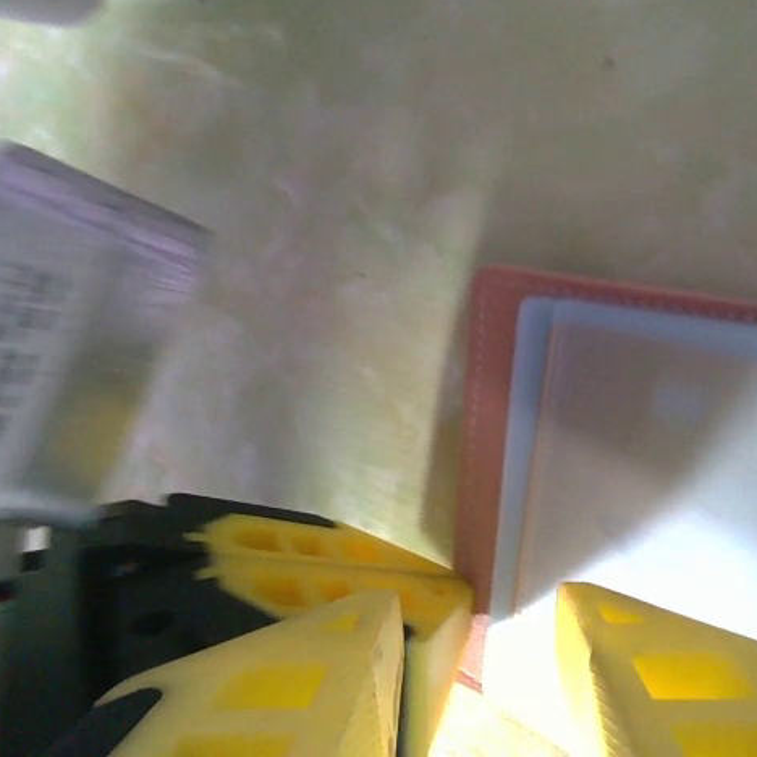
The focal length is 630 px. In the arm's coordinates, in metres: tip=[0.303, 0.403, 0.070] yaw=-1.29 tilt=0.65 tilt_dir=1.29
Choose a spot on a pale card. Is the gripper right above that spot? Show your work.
Pale card: at (689, 442)
Going straight down, the gripper lands at: (600, 520)
Gap right in the picture ≈ 0.018 m
Gap up in the picture ≈ 0.019 m
Picture right, in the arm's axes = (cos(yaw), sin(yaw)) = (cos(-1.29), sin(-1.29)) = (0.277, -0.961)
Picture up, in the arm's axes = (-sin(yaw), cos(yaw)) = (0.961, 0.277)
Move = gap right × picture right + gap up × picture up = 0.018 × (0.277, -0.961) + 0.019 × (0.961, 0.277) = (0.023, -0.012) m
Goal = tip + move = (0.303, 0.403) + (0.023, -0.012) = (0.326, 0.391) m
Distance to move = √(0.023² + (-0.012)²) = 0.026 m
Lined up (within 0.02 m)? 0.026 ≥ 0.02, so no
